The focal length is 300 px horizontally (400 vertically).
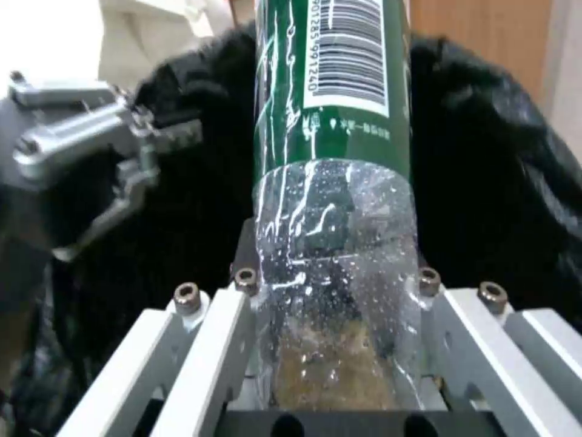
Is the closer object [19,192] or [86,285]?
[19,192]

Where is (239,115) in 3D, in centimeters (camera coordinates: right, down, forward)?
(-3.4, -5.0, 19.1)

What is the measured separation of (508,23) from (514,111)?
347 millimetres

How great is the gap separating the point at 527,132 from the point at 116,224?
206 millimetres

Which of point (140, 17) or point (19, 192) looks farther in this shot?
point (140, 17)

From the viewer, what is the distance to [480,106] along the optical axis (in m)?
0.141

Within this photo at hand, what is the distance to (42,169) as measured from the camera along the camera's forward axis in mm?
122

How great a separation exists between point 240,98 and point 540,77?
545mm

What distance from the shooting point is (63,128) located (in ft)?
0.437

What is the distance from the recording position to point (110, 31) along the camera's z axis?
401 millimetres

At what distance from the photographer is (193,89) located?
7.05 inches

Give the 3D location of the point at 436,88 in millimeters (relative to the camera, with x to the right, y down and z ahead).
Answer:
(78, -53, 158)

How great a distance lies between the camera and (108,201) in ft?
0.509

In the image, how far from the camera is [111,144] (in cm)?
14.8

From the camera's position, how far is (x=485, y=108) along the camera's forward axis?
139mm

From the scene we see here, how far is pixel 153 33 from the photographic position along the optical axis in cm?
45.1

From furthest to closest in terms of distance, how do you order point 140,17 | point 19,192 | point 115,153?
point 140,17 → point 115,153 → point 19,192

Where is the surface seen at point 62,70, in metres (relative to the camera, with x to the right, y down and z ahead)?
(-0.339, -0.164, 0.430)

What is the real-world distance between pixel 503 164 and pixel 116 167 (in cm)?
19.7

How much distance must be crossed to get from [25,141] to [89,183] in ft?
0.087

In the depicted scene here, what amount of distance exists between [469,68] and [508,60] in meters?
0.355

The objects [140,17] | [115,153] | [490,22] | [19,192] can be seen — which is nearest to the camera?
[19,192]

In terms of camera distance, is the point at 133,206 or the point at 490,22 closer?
the point at 133,206
